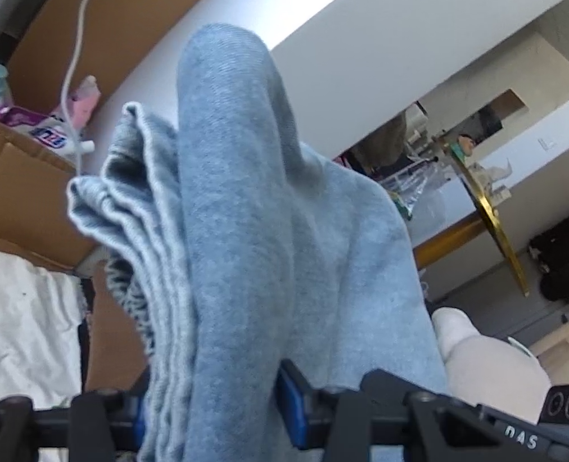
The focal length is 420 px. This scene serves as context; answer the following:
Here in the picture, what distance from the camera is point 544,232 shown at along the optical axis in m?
2.38

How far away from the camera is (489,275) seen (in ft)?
8.67

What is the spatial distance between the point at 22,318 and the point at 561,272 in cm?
272.7

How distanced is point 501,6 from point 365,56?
0.771 feet

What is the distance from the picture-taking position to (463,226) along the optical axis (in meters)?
1.25

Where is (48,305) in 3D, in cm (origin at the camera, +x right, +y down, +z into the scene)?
(-36.6, 11.2, 56.2)

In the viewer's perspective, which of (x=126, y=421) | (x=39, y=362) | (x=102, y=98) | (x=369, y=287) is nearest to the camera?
(x=126, y=421)

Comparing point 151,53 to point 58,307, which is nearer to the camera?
point 58,307

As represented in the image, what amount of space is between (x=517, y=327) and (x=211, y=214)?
2.80m

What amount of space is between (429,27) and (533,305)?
2.47 meters

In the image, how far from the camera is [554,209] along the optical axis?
7.474 feet

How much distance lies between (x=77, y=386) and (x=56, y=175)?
32.2 cm

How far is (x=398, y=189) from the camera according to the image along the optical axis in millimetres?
2297

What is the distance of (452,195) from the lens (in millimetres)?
2025

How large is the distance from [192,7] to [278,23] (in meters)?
0.29

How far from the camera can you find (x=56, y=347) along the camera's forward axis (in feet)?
1.78

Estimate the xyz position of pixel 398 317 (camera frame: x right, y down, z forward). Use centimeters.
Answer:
(5.8, 4.2, 19.9)

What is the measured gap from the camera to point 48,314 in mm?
555

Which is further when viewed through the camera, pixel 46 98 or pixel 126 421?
pixel 46 98

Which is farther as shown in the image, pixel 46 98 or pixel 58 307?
pixel 46 98

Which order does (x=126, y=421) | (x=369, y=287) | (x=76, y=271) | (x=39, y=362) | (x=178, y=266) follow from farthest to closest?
(x=76, y=271), (x=39, y=362), (x=369, y=287), (x=178, y=266), (x=126, y=421)

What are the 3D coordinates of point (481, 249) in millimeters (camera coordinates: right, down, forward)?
(1321, 96, 2546)

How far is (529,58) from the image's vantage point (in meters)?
2.64
